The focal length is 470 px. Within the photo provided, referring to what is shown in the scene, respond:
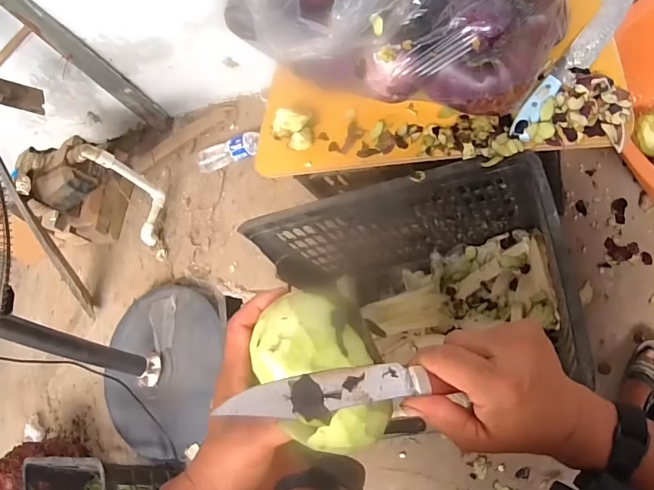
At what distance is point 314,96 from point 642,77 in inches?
25.99

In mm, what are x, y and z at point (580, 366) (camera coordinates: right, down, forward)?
(284, 136, 465)

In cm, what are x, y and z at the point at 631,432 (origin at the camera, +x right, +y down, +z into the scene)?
(19.3, 11.9, 23.8)

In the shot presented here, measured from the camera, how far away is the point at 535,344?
25.8cm

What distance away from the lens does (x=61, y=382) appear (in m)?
1.263

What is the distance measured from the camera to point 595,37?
0.570m

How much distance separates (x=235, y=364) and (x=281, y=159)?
50.0 cm

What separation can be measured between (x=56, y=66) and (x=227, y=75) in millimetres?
510

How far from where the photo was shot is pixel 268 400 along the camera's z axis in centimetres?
22.7

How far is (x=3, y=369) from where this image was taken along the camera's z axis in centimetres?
144.2

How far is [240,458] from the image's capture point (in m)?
0.244

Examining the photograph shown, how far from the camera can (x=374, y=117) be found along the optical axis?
0.701m

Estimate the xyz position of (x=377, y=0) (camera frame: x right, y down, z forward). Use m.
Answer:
(0.048, -0.242, 0.420)

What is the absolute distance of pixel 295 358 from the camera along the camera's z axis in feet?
0.836

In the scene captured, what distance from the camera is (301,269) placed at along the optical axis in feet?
2.849
